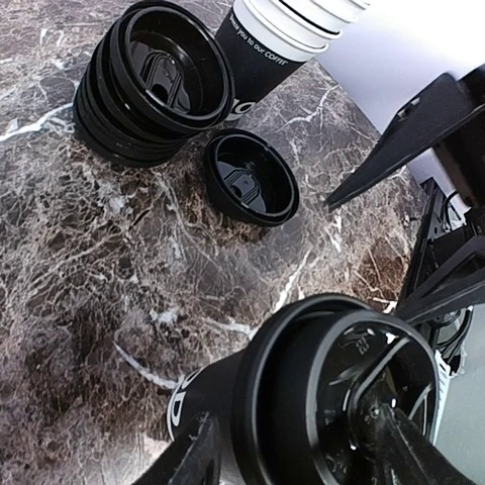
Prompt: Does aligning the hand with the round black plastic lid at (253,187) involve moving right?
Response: no

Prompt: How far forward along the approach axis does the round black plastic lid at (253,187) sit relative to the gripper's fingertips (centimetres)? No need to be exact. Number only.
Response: 21

